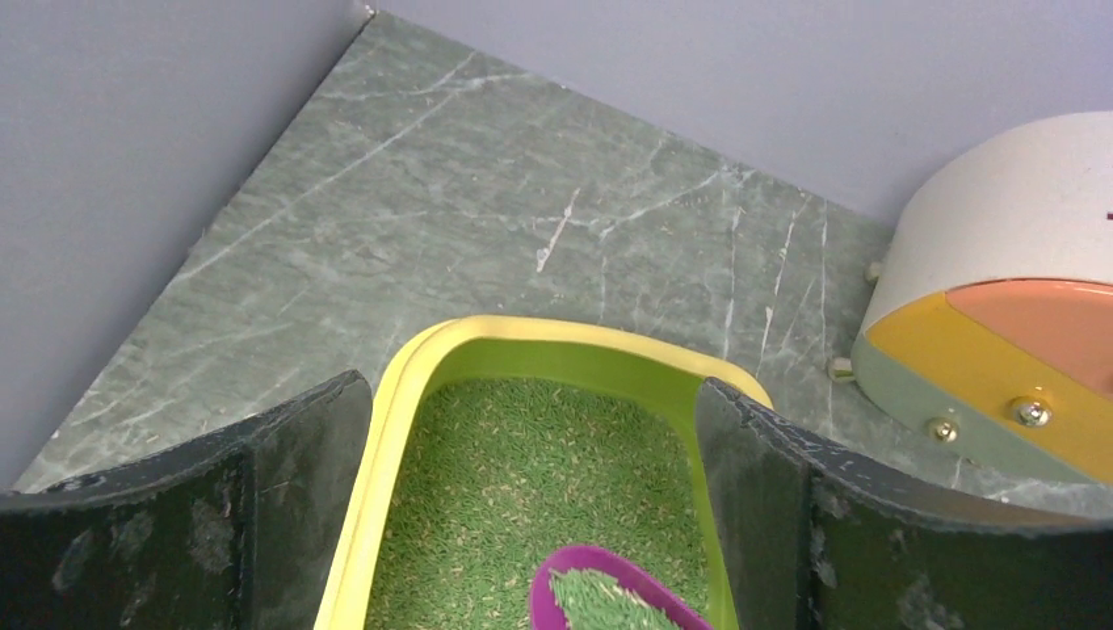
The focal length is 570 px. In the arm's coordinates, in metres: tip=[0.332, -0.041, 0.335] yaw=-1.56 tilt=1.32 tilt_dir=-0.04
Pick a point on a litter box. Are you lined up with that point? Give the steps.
Litter box: pixel (608, 361)
Spot straight below the gripper: (470, 506)
Error right in the image ≈ 0.094 m
Error up in the image ≈ 0.103 m
Image right, in the arm's axes = (cos(yaw), sin(yaw)) = (cos(-1.56), sin(-1.56)) = (0.011, -1.000)
Image up, in the arm's axes = (-sin(yaw), cos(yaw)) = (1.000, 0.011)
Move = error right × image right + error up × image up = 0.094 × (0.011, -1.000) + 0.103 × (1.000, 0.011) = (0.104, -0.093) m
Goal = tip + move = (0.332, -0.041) + (0.104, -0.093) = (0.436, -0.134) m
Length of the move = √(0.104² + (-0.093)²) = 0.140 m
Lined up (within 0.02 m)? 0.140 ≥ 0.02, so no
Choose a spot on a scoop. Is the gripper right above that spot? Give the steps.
Scoop: pixel (582, 557)
Spot straight below the gripper: (470, 506)
Error right in the image ≈ 0.045 m
Error up in the image ≈ -0.038 m
Image right, in the arm's axes = (cos(yaw), sin(yaw)) = (cos(-1.56), sin(-1.56)) = (0.011, -1.000)
Image up, in the arm's axes = (-sin(yaw), cos(yaw)) = (1.000, 0.011)
Move = error right × image right + error up × image up = 0.045 × (0.011, -1.000) + (-0.038) × (1.000, 0.011) = (-0.038, -0.045) m
Goal = tip + move = (0.332, -0.041) + (-0.038, -0.045) = (0.294, -0.086) m
Length of the move = √((-0.038)² + (-0.045)²) = 0.059 m
Lined up (within 0.02 m)? 0.059 ≥ 0.02, so no
